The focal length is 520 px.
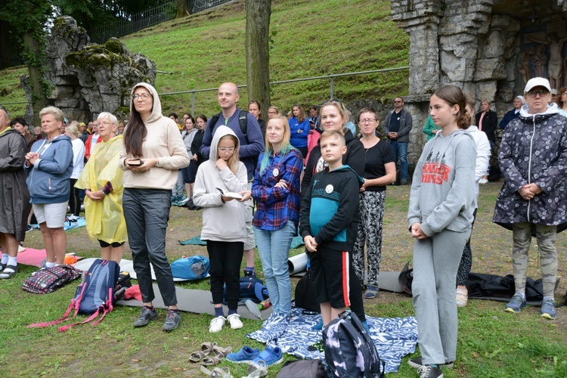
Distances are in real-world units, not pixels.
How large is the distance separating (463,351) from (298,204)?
1854 mm

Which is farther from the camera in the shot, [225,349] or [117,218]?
[117,218]

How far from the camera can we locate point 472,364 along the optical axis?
12.6ft

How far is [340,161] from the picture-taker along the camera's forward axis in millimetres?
4219

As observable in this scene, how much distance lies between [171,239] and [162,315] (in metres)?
3.63

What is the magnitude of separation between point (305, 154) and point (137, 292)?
684cm

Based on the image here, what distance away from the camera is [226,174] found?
192 inches

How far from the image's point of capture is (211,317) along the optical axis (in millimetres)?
5078

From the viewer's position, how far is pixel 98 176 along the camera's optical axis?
5957 millimetres

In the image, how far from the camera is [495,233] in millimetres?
7816

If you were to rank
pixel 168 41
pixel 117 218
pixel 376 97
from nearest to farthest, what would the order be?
pixel 117 218 < pixel 376 97 < pixel 168 41

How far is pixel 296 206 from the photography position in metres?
4.78

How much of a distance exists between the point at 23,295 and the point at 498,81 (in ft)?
38.4

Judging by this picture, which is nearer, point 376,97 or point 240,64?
point 376,97

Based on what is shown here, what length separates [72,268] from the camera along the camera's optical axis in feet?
21.6

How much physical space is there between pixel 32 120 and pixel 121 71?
6619mm

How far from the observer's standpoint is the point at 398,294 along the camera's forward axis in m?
5.52

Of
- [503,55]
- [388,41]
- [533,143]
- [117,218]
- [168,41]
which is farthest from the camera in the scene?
[168,41]

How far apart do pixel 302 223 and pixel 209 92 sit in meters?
16.5

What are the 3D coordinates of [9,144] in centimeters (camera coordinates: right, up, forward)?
(-359, 59, 682)

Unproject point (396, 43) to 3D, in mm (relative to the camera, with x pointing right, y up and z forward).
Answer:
(4335, 5581, 19938)

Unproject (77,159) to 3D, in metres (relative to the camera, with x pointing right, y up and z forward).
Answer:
(-3.76, 0.53, 9.48)

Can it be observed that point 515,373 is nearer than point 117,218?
Yes
